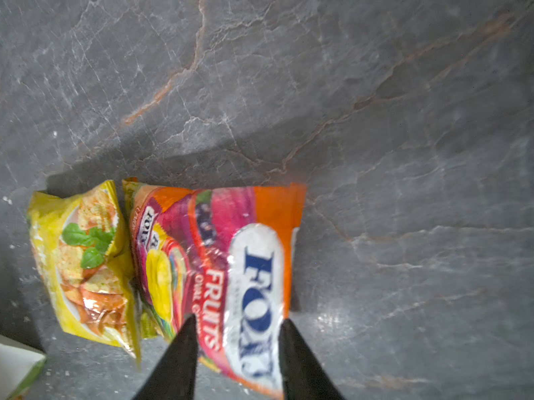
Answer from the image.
If one arm comes in from the left edge of the photo and another from the right, which arm is nearer to the green packet near (2,363), left or right?
(A) right (B) left
B
Does the green packet near (2,363) fall short of being as far from the camera as the yellow packet near (80,243)?
(A) no (B) yes
A
Suppose the yellow packet near (80,243) and the green packet near (2,363) were shifted, keeping their distances from the camera, so it looked straight through both. Which would be at the back, the yellow packet near (80,243) or the green packet near (2,363)?
(A) the yellow packet (B) the green packet
B
Assuming grippers parked at each side edge of the image and the closer one picks things up, will the right gripper pick up the yellow packet near (80,243)?
(A) yes (B) no
B
If a tool sits on the left side of the green packet near (2,363) in the camera's view and pushes it sideways, will the green packet near (2,363) move away from the gripper?
(A) yes (B) no
B
